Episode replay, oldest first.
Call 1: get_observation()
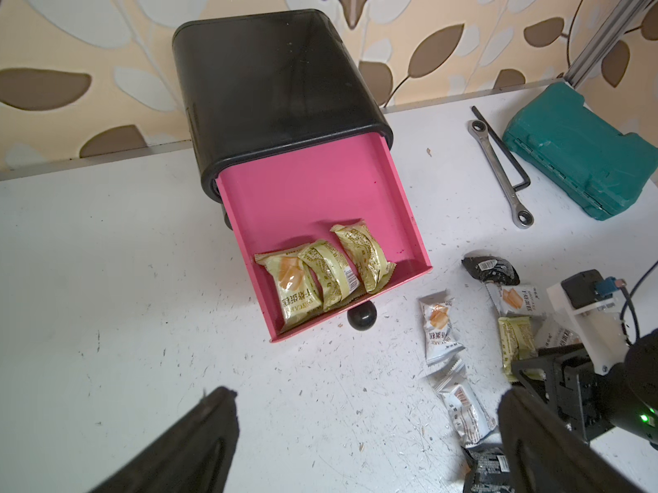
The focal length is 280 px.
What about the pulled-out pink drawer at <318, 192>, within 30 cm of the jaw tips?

yes

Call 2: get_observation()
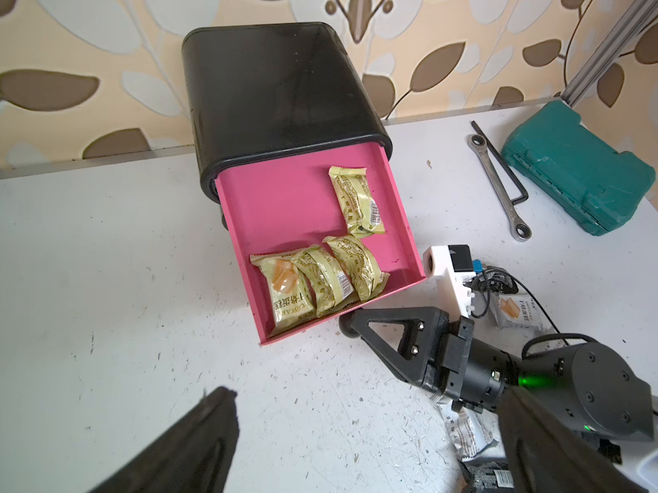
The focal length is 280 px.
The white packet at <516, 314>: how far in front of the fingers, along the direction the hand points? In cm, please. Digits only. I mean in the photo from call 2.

25.1

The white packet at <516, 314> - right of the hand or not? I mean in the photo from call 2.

yes

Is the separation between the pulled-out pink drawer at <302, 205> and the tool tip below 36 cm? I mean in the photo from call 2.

yes

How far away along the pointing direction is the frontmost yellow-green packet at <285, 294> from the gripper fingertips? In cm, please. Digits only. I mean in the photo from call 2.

15.5

